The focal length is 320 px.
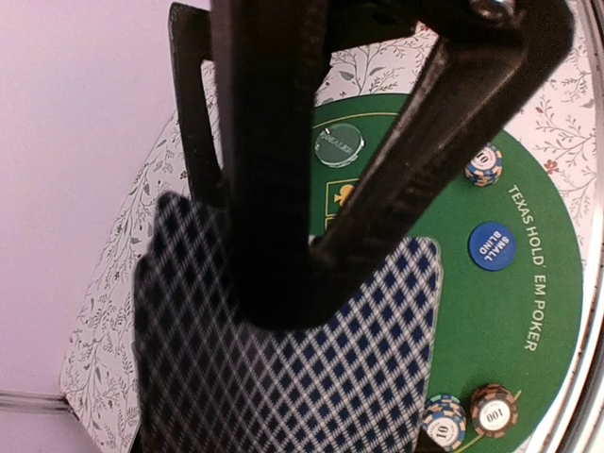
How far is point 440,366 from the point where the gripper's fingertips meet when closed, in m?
0.222

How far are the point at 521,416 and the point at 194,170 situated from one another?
31.8cm

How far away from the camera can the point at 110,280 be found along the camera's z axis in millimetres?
499

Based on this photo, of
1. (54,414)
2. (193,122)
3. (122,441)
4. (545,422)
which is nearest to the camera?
(193,122)

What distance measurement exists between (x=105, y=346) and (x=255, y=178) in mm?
567

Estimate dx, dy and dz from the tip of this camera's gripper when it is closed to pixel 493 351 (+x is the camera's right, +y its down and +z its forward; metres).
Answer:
(0.175, 0.065, 0.146)

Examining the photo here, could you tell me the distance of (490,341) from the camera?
24.4cm

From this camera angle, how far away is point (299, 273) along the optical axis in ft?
0.158

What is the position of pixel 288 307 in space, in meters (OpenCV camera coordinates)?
(-0.002, 0.013, 0.050)

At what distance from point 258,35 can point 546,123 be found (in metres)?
0.399

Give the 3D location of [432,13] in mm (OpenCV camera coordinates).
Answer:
(21, -33, 41)

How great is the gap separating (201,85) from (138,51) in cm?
54.3

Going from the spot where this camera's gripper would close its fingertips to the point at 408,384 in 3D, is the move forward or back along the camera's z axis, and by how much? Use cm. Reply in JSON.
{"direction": "back", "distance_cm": 4.6}

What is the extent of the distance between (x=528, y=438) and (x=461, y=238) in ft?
0.684

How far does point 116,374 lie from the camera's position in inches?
16.50

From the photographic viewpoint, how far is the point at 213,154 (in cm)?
11.3

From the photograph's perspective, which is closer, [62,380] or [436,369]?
[436,369]

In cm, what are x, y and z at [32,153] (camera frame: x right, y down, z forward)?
(-43.3, -11.3, 38.9)

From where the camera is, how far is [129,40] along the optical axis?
0.468 metres

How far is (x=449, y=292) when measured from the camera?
0.912 ft

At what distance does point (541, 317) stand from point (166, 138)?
25.24 inches

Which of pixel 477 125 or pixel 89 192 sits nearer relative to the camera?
pixel 477 125

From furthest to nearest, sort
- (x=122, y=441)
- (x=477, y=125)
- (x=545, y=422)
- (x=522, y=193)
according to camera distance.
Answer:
(x=122, y=441)
(x=522, y=193)
(x=545, y=422)
(x=477, y=125)

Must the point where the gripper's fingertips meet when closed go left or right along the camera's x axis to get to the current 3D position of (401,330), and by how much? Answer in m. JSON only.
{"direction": "right", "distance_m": 0.016}

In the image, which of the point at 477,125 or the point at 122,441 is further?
the point at 122,441

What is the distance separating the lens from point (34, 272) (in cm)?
42.9

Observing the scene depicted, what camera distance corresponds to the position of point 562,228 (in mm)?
245
